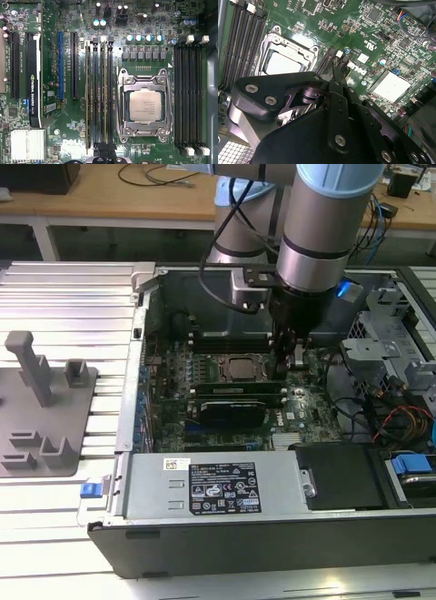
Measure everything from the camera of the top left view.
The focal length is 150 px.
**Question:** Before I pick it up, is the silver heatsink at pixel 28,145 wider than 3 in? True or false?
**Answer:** false

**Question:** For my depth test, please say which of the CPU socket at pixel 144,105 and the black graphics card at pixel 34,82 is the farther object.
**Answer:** the CPU socket

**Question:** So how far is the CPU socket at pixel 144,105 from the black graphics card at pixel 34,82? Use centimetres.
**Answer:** 14.0 cm

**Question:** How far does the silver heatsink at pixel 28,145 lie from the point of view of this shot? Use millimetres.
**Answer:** 197 mm

